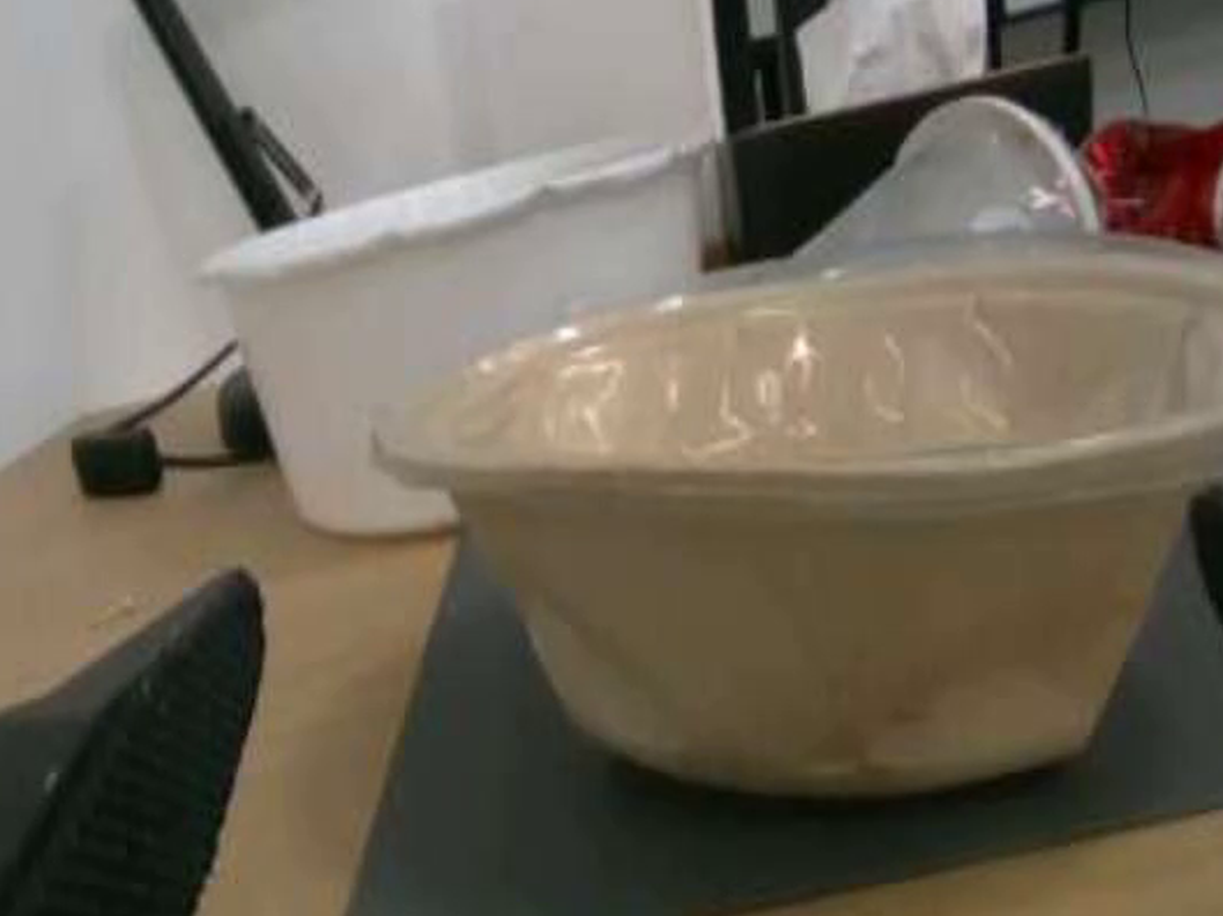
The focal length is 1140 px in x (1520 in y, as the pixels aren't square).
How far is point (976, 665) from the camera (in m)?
0.204
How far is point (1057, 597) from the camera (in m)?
0.197
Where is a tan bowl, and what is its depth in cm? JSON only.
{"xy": [861, 530], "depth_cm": 18.7}
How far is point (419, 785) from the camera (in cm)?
27.0
